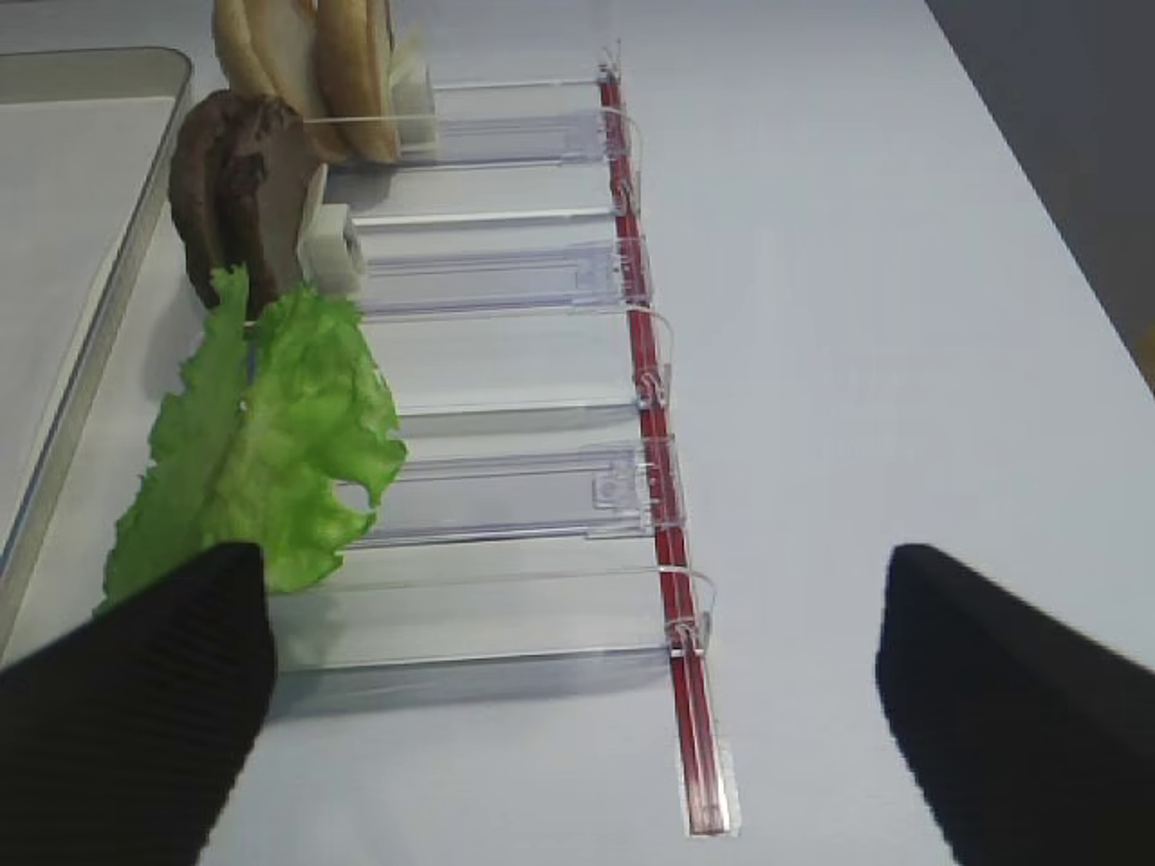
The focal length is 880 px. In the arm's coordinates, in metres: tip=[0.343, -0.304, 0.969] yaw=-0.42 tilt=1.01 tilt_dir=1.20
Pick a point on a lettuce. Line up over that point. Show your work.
Lettuce: at (249, 455)
Spot straight below the gripper: (615, 831)
Gap right in the picture ≈ -0.108 m
Gap up in the picture ≈ 0.095 m
Picture right, in the arm's axes = (cos(yaw), sin(yaw)) = (cos(-0.42), sin(-0.42)) = (0.913, -0.408)
Picture up, in the arm's axes = (-sin(yaw), cos(yaw)) = (0.408, 0.913)
Move = gap right · picture right + gap up · picture up = -0.108 · (0.913, -0.408) + 0.095 · (0.408, 0.913) = (-0.060, 0.131) m
Goal = tip + move = (0.343, -0.304) + (-0.060, 0.131) = (0.283, -0.173) m
Distance to move = √((-0.060)² + 0.131²) = 0.144 m
Lined up before moving (within 0.02 m)? 0.144 ≥ 0.02, so no
